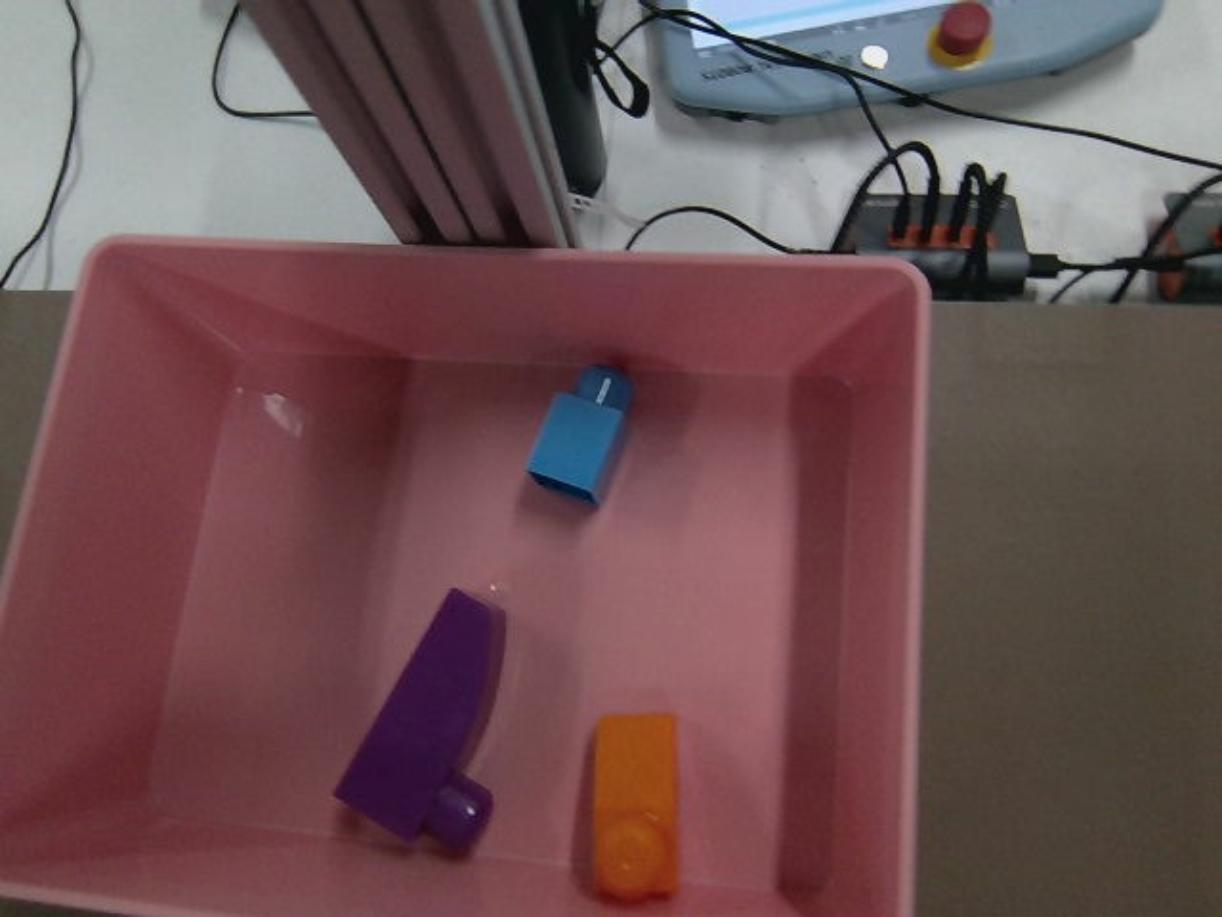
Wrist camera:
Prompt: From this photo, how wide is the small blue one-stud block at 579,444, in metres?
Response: Approx. 0.034 m.

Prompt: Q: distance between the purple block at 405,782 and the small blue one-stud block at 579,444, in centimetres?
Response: Approx. 15.4 cm.

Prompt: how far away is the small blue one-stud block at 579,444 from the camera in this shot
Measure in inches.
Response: Approx. 14.9 in.

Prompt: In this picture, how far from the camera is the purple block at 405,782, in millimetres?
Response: Approx. 352 mm.

